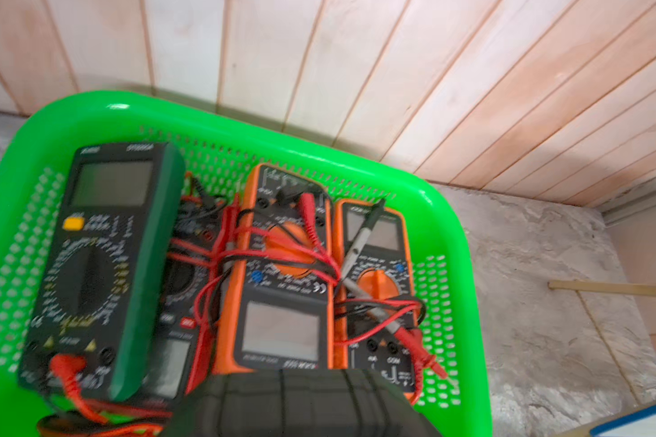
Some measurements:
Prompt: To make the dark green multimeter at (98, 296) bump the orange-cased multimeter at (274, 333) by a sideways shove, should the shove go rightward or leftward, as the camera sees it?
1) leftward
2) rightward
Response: 2

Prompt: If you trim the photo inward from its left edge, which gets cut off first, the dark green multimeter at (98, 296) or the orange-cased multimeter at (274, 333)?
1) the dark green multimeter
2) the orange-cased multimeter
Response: 1

